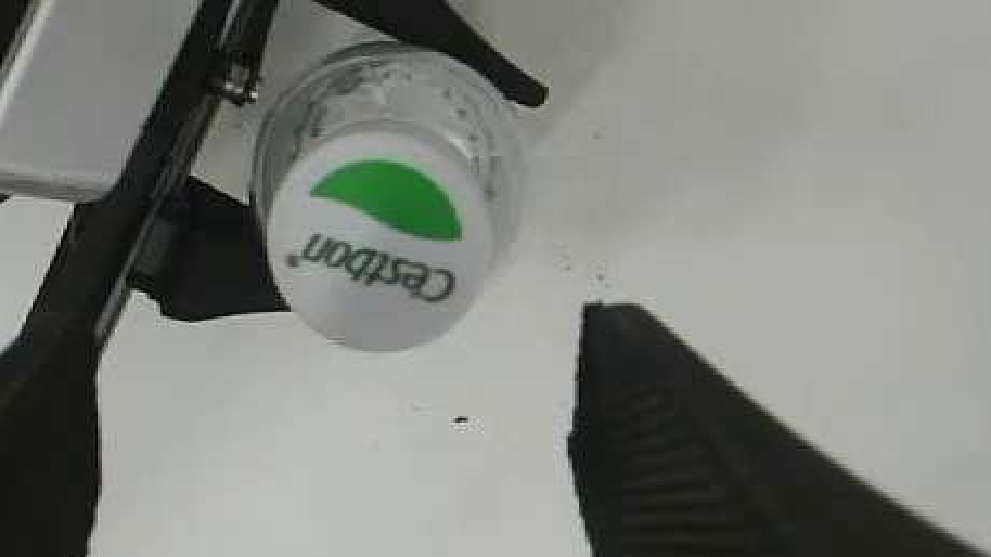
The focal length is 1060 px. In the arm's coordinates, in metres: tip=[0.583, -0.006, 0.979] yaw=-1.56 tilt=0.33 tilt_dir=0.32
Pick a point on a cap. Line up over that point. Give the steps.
Cap: pixel (387, 248)
Spot straight below the gripper: (356, 328)
Error right in the picture ≈ 0.004 m
Error up in the picture ≈ 0.012 m
Picture right, in the arm's axes = (cos(yaw), sin(yaw)) = (cos(-1.56), sin(-1.56)) = (0.011, -1.000)
Picture up, in the arm's axes = (-sin(yaw), cos(yaw)) = (1.000, 0.011)
Move = error right × picture right + error up × picture up = 0.004 × (0.011, -1.000) + 0.012 × (1.000, 0.011) = (0.012, -0.004) m
Target = tip + move = (0.583, -0.006) + (0.012, -0.004) = (0.595, -0.010) m
Distance to move = √(0.012² + (-0.004)²) = 0.013 m
Lined up to begin with (within 0.02 m)? 0.013 < 0.02, so yes
